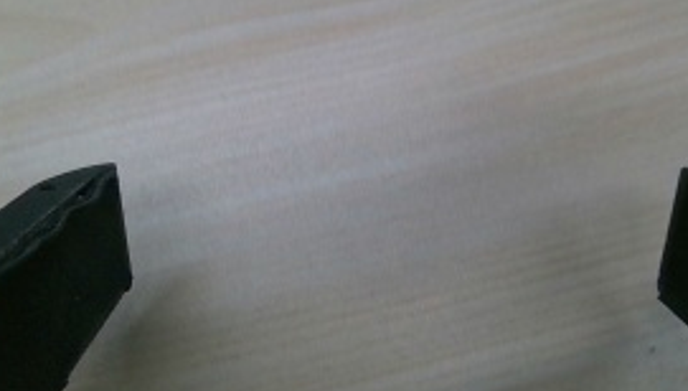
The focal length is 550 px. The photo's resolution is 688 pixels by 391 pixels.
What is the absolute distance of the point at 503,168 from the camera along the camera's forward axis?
4.61 inches

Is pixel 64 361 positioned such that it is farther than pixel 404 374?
No

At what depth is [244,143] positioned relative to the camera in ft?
0.390

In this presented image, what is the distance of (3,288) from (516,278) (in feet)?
0.283

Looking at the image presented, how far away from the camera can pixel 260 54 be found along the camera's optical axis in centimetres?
12.7

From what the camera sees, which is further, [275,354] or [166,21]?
[166,21]

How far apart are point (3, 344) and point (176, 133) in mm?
65

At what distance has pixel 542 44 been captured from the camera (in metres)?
0.128

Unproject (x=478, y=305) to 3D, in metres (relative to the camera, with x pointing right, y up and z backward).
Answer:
(0.026, -0.021, -0.107)

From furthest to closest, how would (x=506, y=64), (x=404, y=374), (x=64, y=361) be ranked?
1. (x=506, y=64)
2. (x=404, y=374)
3. (x=64, y=361)

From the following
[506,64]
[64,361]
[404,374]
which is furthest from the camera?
[506,64]

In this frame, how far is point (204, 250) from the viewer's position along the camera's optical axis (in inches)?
4.36

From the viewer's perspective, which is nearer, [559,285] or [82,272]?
[82,272]

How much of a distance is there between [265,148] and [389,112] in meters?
0.028

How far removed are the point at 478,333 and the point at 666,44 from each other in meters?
0.084

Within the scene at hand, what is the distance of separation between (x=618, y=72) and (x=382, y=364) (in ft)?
0.279

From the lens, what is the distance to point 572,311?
10.7cm

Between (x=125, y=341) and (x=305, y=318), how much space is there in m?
0.034

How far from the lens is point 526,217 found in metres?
0.113

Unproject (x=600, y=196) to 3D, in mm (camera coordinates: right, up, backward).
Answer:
(53, 0, -115)

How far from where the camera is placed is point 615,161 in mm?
118

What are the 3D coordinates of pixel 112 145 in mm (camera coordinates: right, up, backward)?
(-50, 11, -119)

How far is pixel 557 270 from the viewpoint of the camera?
11.0 centimetres
